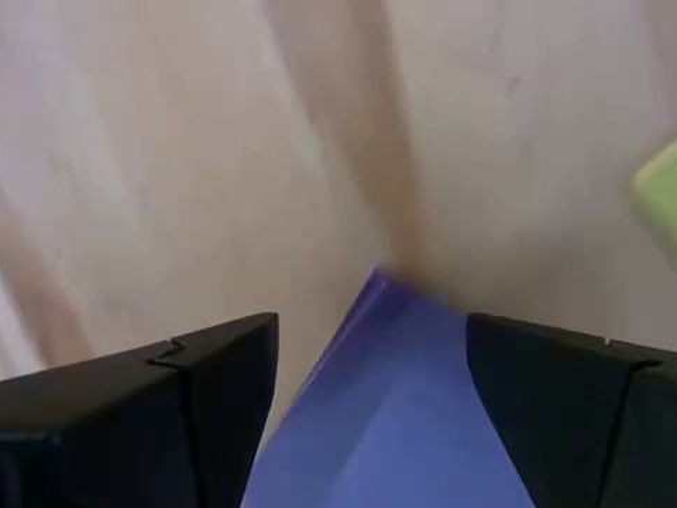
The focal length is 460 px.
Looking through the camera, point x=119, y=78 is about 12.1 centimetres away.
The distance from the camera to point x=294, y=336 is 12.9 centimetres.
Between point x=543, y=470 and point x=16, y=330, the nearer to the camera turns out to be point x=543, y=470.
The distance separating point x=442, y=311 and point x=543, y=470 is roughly 5.2 centimetres.
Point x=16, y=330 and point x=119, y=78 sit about 7.9 centimetres from each other.
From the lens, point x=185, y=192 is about 12.5 centimetres away.
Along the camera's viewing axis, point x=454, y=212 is 12.3 centimetres out.
